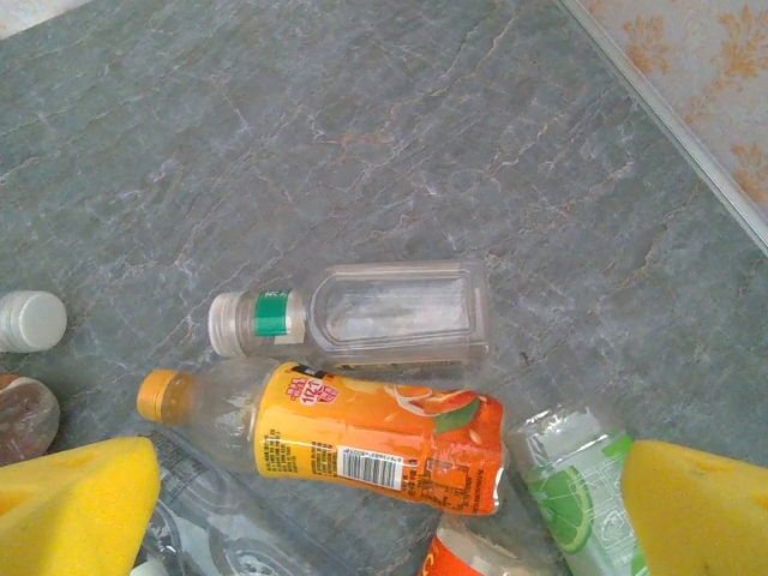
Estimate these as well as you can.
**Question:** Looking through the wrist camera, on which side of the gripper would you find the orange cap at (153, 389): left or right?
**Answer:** Left.

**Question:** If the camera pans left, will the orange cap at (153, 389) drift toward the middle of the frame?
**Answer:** Yes.

